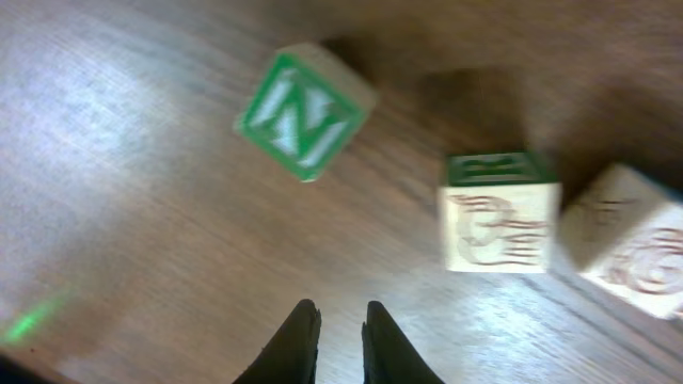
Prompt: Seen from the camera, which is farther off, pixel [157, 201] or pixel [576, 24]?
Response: The more distant is pixel [157, 201].

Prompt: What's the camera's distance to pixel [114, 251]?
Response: That's 7.7in.

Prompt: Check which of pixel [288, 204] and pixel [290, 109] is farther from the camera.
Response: Pixel [288, 204].

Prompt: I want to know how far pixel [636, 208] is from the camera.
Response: Approximately 3.8in.

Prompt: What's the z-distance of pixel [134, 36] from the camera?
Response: Looks like 5.4in.

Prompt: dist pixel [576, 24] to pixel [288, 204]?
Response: Best guess: 4.8in.

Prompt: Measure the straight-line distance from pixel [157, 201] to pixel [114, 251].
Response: Straight line: 2.1in.

